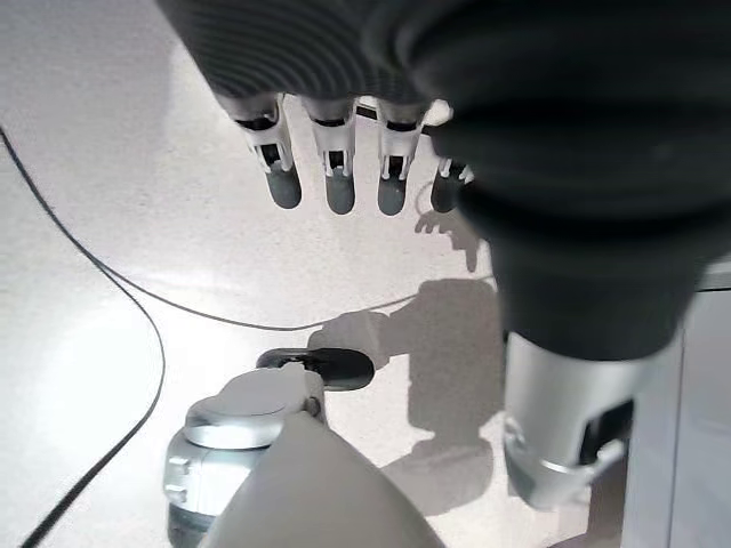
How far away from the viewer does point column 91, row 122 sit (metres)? Depth: 0.589 metres.
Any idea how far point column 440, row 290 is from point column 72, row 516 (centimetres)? I'd say 69.7 centimetres.
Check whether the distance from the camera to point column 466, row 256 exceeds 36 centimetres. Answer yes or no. yes
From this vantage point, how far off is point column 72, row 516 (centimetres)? It's about 53.1 centimetres away.
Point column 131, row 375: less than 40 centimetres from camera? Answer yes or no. no
